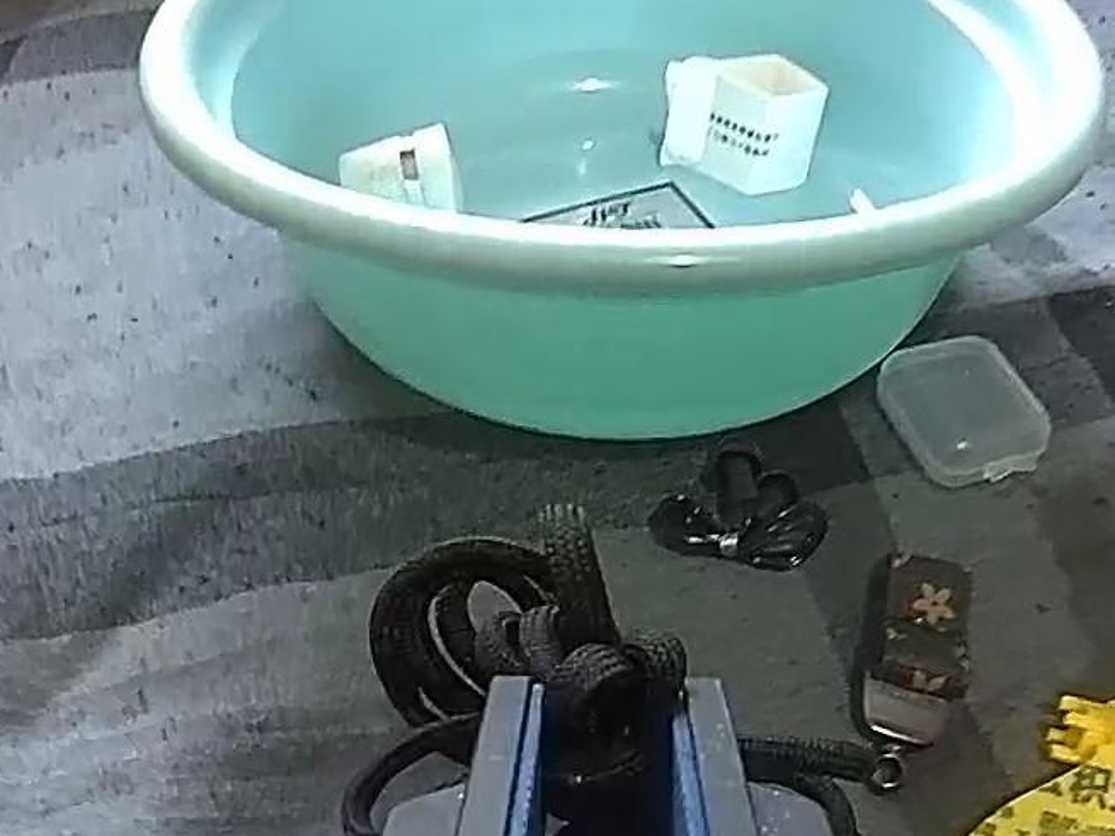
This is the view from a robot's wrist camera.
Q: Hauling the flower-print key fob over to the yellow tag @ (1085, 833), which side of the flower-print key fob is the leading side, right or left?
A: right
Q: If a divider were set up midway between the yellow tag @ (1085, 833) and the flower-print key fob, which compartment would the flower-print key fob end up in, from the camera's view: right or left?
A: left
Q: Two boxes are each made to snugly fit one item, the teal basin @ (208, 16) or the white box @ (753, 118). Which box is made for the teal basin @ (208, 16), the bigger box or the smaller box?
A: the bigger box
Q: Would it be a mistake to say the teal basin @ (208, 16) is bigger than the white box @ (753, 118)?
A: no
